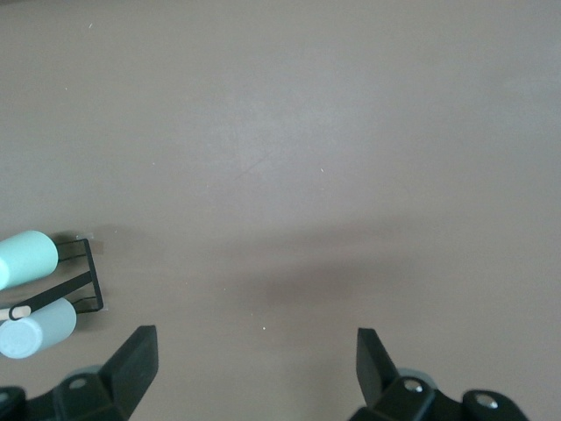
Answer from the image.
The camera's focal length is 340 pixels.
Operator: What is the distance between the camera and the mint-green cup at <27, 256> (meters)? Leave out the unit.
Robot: 0.478
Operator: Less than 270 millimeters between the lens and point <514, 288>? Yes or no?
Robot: No
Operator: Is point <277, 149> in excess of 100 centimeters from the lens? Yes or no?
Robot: No
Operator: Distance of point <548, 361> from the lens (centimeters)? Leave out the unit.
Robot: 60.5
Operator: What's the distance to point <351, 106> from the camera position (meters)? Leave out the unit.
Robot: 0.564
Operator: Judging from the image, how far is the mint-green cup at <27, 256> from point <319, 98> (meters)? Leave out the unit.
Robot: 0.500
